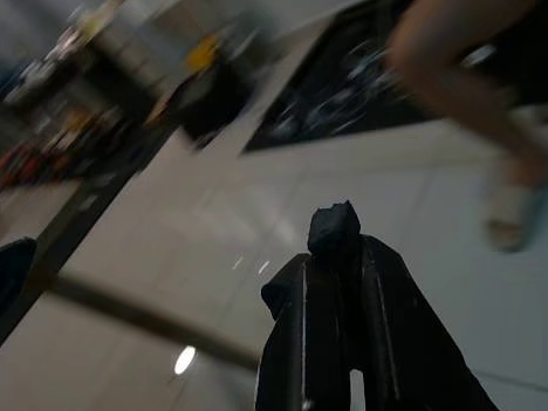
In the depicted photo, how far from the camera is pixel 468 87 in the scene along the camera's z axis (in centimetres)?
84.1

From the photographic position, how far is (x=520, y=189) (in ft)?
3.060

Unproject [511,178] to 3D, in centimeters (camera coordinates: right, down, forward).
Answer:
(49.5, -5.6, 95.7)

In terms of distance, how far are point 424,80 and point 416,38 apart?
76 mm

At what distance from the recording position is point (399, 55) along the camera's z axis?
0.823 m

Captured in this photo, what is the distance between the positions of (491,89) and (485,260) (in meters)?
0.351

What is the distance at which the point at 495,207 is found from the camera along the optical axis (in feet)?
3.133

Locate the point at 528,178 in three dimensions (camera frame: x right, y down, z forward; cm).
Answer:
(51.7, -5.5, 92.7)

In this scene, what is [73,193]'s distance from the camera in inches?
27.82

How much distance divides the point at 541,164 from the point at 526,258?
7.55 inches

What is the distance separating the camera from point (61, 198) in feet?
2.400

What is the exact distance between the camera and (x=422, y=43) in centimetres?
80.3

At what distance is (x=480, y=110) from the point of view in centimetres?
85.7

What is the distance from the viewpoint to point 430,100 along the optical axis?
0.859 meters

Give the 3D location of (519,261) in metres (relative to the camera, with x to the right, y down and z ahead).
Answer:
(0.489, 0.112, 0.917)
